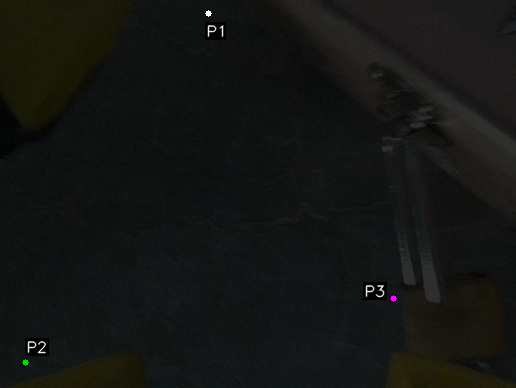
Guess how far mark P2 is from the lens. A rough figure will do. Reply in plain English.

From the viewpoint of this photo, mark P2 is 25 cm away.

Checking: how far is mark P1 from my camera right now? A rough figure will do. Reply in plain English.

Relative to the camera, mark P1 sits at a depth of 26 cm.

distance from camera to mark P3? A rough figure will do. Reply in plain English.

The distance from the camera to mark P3 is 19 cm.

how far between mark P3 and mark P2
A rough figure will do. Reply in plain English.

The straight-line distance between mark P3 and mark P2 is 17 cm.

